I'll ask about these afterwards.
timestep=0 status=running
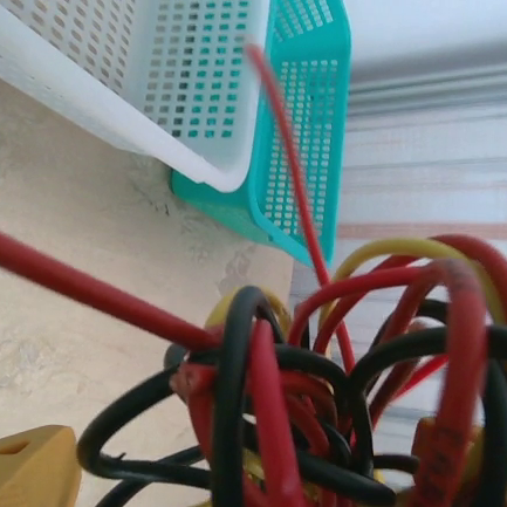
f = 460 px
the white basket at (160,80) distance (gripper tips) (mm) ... 351
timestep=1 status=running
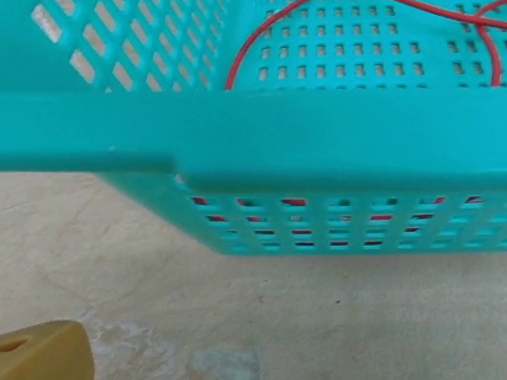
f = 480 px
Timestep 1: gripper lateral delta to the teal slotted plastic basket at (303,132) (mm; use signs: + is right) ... -3
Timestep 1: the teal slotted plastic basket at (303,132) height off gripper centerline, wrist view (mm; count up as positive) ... 47
